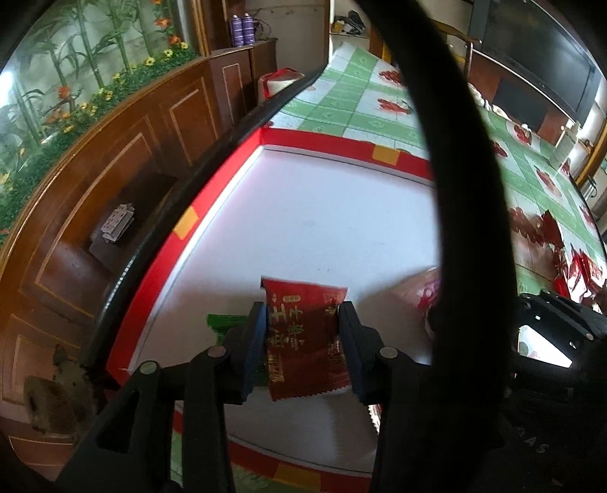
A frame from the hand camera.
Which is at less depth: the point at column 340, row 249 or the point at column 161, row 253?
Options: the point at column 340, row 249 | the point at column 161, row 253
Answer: the point at column 161, row 253
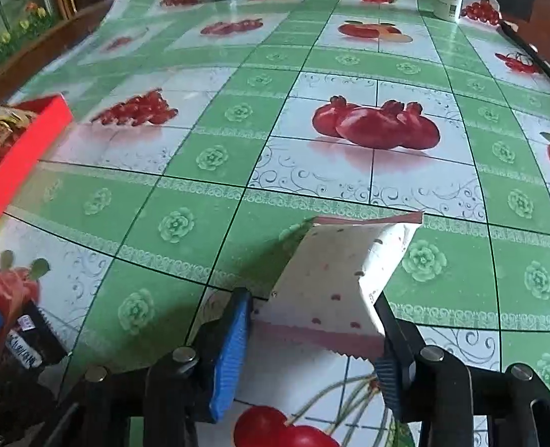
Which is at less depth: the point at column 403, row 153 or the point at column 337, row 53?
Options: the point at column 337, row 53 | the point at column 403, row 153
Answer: the point at column 403, row 153
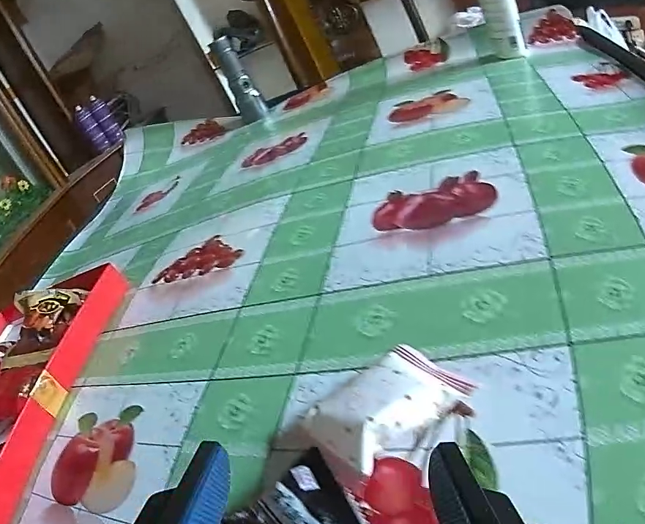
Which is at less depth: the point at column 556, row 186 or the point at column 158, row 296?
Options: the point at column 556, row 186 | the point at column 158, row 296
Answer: the point at column 556, row 186
